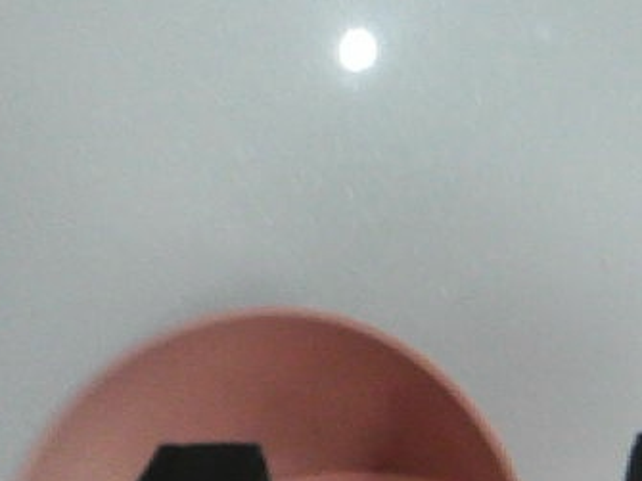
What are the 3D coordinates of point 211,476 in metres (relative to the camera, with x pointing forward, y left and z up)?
(0.105, 0.012, -0.026)

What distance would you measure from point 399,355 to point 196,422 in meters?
0.062

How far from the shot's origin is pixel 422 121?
0.321 meters

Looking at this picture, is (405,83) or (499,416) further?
(405,83)

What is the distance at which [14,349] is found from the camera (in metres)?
0.319

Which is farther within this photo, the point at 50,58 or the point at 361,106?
the point at 50,58

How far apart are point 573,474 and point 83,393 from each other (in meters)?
0.142

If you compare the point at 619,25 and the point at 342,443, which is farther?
the point at 619,25

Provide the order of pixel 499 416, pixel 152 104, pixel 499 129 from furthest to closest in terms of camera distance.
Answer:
pixel 152 104, pixel 499 129, pixel 499 416

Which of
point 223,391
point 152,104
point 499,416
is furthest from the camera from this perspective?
point 152,104

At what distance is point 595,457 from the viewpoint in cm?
27.8

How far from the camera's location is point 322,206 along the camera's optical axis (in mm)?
313

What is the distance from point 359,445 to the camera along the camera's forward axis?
274mm

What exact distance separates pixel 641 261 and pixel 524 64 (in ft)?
0.266

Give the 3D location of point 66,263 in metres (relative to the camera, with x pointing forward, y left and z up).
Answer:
(0.325, 0.084, -0.008)

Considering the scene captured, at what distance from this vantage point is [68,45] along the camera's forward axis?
356 mm

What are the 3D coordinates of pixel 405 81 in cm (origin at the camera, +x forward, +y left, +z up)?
(32.8, -2.9, 5.5)

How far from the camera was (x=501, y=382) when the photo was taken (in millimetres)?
288

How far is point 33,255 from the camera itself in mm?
328

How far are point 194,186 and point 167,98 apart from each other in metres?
0.037

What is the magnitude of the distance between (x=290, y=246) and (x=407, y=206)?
1.59 inches

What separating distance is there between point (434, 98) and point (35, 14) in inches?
5.97

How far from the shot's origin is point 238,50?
13.50 inches
